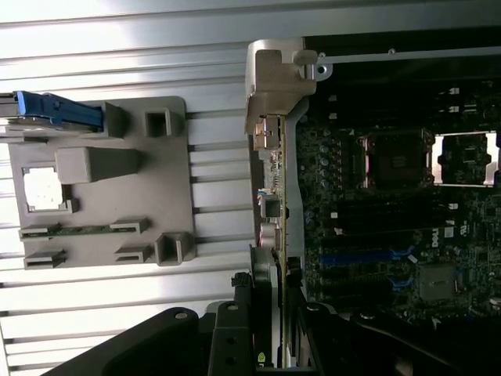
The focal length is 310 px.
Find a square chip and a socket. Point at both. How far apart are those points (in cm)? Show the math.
Square chip: at (44, 190), depth ~ 36.8 cm
Socket: at (394, 159), depth ~ 37.3 cm
Difference across the image ~ 42.5 cm
Depth difference = 37.3 - 36.8 = 0.5 cm
Distance = sqrt(difference across the image**2 + depth difference**2) = sqrt(42.5**2 + 0.5**2) = 42.5 cm
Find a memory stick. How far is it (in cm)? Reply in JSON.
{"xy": [74, 230], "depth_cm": 37.8}
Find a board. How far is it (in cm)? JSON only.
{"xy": [376, 236], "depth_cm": 38.4}
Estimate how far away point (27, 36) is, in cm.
36.3
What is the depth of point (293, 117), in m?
0.233
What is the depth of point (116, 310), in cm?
41.1
